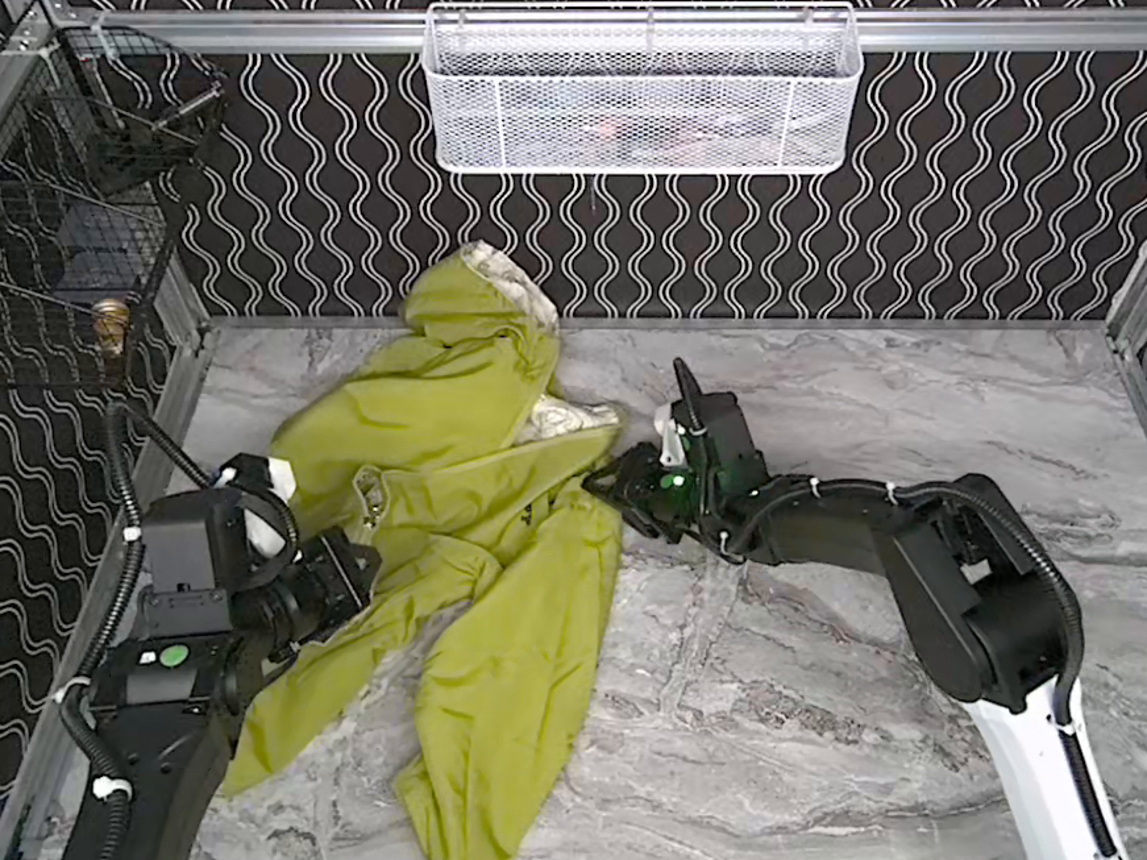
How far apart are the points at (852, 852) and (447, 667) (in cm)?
38.5
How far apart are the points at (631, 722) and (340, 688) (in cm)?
27.4
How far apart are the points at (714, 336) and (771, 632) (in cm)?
40.3
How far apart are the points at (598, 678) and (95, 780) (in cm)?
49.5
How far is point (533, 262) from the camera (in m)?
1.192
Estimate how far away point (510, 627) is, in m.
0.909
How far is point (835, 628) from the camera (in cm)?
97.0
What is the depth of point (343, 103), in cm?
103.9
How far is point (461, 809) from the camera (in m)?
0.810
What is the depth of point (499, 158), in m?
0.922
